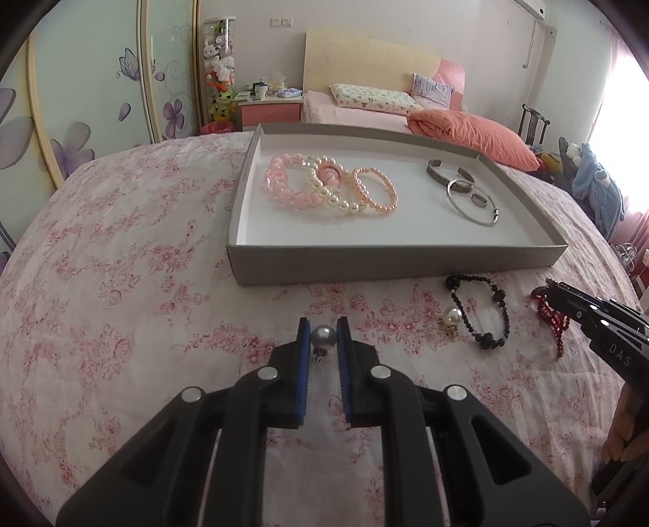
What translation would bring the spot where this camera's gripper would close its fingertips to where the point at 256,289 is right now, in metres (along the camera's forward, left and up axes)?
(0.019, 0.041, 0.020)

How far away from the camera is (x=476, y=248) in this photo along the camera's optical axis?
0.146 metres

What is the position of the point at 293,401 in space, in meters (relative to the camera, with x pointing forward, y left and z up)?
(0.067, 0.009, -0.041)

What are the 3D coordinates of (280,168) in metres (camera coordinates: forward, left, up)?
(0.228, 0.041, 0.093)

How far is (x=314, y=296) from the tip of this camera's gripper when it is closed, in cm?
2.5

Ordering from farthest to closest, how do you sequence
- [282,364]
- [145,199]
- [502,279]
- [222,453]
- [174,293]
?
[145,199] > [502,279] > [174,293] > [282,364] > [222,453]

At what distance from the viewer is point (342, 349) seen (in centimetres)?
9.4

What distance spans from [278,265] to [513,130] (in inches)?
133.15

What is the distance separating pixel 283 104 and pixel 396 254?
180.1cm

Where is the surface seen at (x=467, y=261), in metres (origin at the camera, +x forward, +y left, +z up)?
(0.157, -0.103, 0.002)

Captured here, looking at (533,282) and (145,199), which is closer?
(533,282)

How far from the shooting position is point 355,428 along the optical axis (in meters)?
0.102

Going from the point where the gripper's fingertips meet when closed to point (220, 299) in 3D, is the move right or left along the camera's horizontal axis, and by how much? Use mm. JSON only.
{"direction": "left", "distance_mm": 62}

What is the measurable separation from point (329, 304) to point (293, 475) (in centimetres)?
9.9

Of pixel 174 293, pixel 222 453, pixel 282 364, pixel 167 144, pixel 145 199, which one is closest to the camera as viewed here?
pixel 222 453

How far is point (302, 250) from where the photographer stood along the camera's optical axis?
0.130m

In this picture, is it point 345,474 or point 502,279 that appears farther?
point 502,279

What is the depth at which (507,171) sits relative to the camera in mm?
364

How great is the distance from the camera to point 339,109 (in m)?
1.392

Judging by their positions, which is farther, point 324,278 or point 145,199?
point 145,199

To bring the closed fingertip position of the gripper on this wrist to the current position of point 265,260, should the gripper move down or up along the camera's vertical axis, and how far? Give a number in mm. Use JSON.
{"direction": "up", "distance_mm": 37}

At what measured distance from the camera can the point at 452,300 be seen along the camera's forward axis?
157 millimetres

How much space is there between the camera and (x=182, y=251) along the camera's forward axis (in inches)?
6.41

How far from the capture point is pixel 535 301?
0.532 feet

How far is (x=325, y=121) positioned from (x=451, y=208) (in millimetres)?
1238

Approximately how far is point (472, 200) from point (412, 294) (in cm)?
17.6

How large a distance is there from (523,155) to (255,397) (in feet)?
5.124
